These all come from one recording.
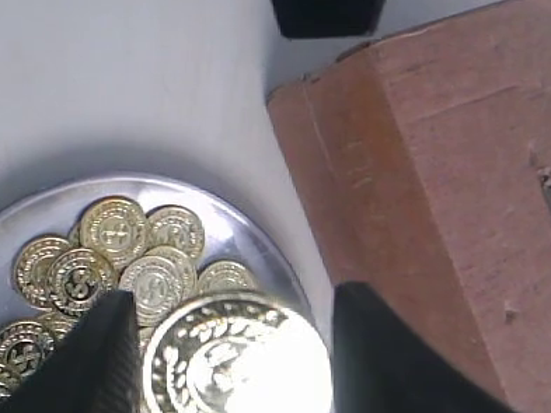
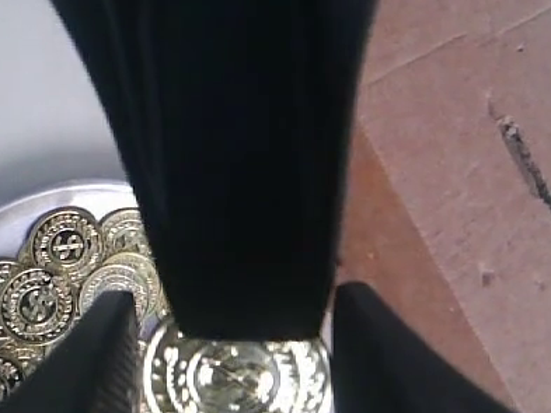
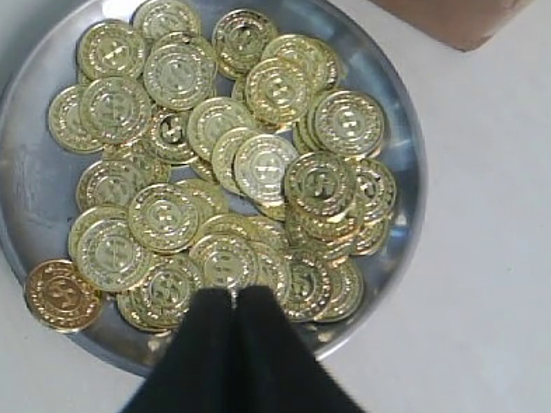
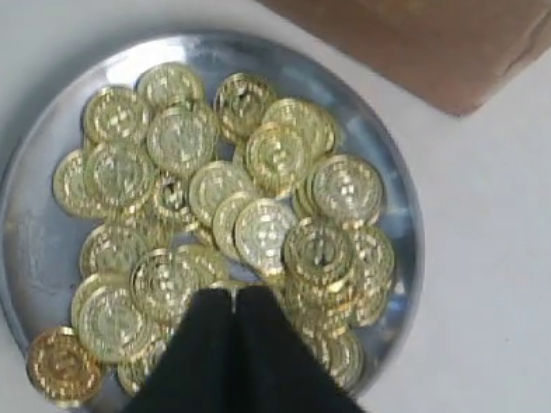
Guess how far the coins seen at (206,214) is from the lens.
34.0 centimeters
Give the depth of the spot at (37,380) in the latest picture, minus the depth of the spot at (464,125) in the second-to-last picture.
-6.2 centimeters
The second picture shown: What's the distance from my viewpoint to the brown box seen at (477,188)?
29.3 centimeters
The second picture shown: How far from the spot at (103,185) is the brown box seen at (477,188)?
16.7 centimeters
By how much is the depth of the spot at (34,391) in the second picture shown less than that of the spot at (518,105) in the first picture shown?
24.0 centimeters
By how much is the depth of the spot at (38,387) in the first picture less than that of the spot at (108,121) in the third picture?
23.8 centimeters
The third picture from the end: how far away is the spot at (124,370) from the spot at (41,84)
25.5 centimeters
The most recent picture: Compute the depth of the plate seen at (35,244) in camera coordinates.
32.3 centimeters
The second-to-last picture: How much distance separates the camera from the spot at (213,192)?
32.7 centimeters
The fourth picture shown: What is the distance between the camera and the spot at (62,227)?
33.0 centimeters
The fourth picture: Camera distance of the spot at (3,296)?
31.1 centimeters
